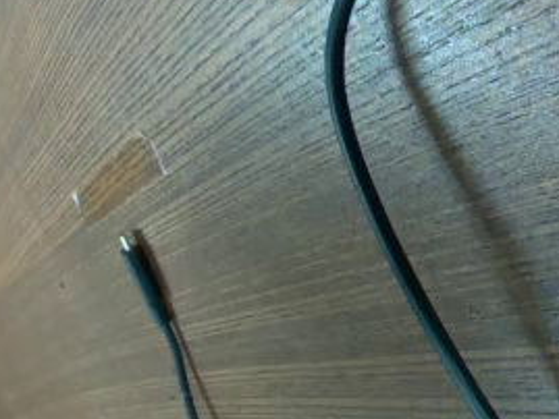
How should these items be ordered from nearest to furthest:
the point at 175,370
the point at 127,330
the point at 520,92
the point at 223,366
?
the point at 520,92 → the point at 223,366 → the point at 175,370 → the point at 127,330

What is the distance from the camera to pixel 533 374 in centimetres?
14.8

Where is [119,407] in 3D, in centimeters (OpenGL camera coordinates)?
(-8.8, -10.8, -37.5)

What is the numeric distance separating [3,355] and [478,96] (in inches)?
20.71

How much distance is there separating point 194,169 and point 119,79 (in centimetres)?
4.4

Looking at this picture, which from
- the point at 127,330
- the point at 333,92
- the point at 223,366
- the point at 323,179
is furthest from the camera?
the point at 127,330

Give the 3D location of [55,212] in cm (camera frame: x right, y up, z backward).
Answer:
(-11.0, -0.1, -32.9)

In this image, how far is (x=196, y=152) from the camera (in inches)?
8.29

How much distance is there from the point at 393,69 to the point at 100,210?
0.180m

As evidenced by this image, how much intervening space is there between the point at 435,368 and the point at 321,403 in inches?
2.25

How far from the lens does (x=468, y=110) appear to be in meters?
0.131

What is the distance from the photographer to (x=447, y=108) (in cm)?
13.5

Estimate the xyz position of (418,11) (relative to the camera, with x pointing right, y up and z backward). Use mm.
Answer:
(27, 39, -130)

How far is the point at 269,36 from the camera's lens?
164mm

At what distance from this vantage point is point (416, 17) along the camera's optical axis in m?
0.131

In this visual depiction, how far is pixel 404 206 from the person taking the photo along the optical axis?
15.5cm

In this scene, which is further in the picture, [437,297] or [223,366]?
[223,366]

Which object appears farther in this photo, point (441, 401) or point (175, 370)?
point (175, 370)

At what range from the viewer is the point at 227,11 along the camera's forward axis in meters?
0.172

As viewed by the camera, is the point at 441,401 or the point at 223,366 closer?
the point at 441,401

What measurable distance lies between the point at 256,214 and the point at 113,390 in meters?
0.215

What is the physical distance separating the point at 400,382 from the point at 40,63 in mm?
190

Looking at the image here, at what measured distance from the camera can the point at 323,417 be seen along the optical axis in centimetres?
22.0
